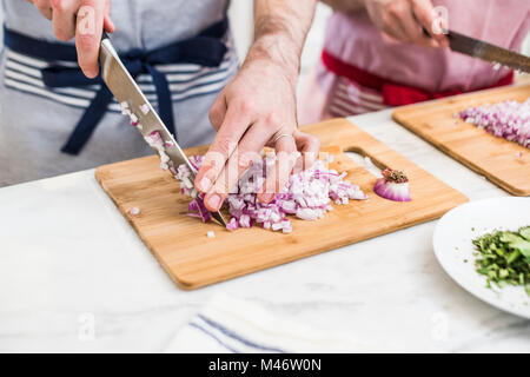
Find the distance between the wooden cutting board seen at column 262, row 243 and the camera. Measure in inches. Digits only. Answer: 29.8
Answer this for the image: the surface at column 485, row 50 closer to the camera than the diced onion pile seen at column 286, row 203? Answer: No
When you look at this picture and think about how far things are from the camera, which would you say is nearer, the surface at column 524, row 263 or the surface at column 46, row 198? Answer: surface at column 524, row 263
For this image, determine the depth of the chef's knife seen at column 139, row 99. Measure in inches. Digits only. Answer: 31.0
